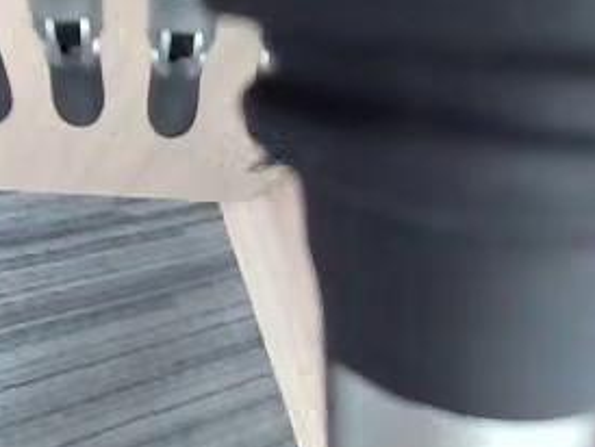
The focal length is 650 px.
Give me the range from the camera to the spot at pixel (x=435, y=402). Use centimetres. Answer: 5.4 centimetres
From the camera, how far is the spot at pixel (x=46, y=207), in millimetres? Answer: 602 millimetres
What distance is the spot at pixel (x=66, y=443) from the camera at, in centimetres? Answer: 54.8 centimetres
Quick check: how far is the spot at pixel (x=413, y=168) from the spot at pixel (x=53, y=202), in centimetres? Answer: 61.1 centimetres
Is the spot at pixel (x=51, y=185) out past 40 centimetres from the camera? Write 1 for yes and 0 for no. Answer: 1
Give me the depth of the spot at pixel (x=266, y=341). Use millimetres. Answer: 690 millimetres
